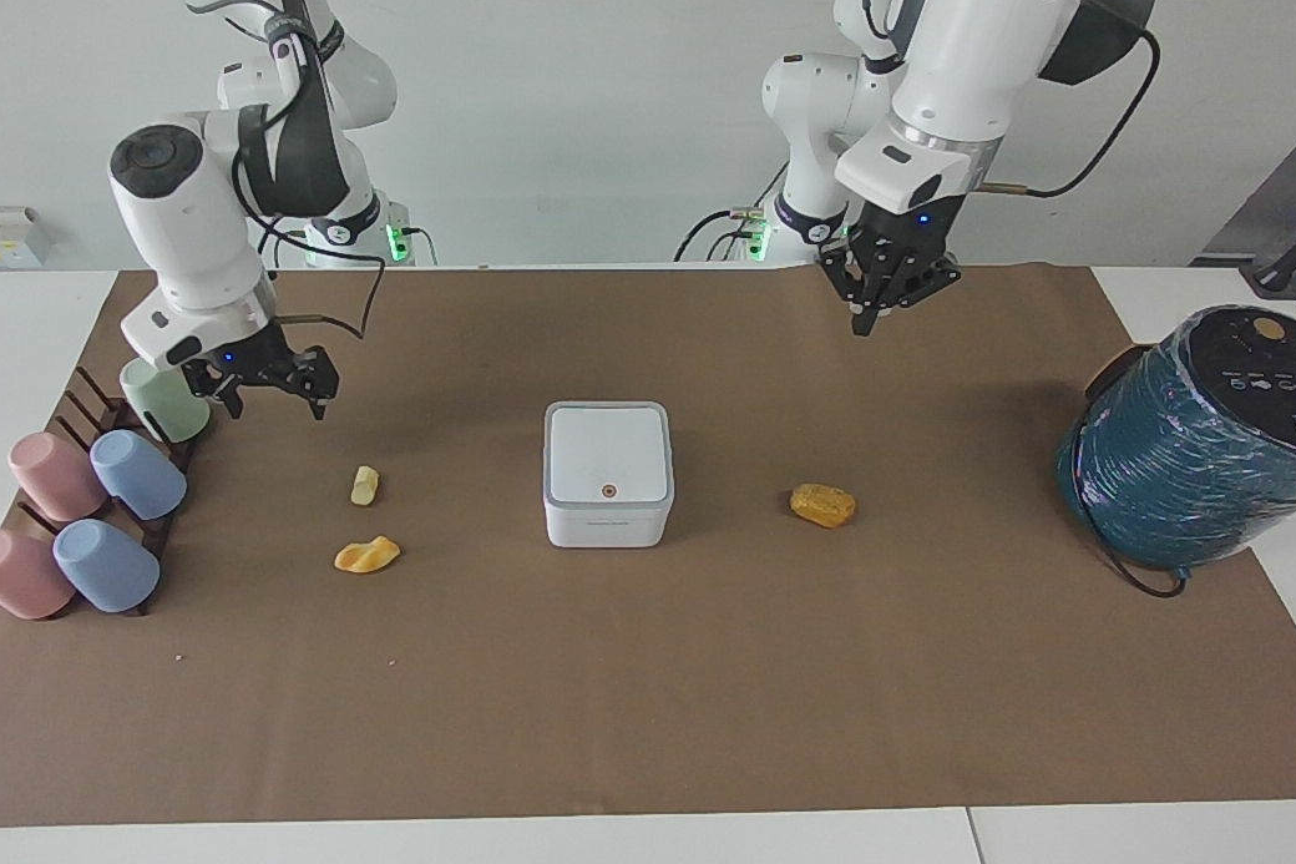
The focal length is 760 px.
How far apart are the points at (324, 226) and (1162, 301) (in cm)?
136.8
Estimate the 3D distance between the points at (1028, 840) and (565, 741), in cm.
48.1
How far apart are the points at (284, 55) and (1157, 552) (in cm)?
110.8
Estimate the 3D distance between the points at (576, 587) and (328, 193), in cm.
51.9
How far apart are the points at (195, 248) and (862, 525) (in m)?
0.809
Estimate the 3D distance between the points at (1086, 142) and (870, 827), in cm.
177.2
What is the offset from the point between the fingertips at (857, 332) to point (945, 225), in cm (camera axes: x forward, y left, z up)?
-13.3, -2.4, 7.3
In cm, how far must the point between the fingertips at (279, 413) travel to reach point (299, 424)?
19.7
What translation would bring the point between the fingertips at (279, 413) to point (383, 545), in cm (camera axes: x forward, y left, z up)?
6.0, -10.1, -16.0
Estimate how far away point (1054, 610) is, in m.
0.922
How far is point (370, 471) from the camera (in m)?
0.986
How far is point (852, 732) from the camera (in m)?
0.833
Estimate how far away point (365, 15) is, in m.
1.526
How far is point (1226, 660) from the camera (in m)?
0.895
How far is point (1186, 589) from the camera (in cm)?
94.3
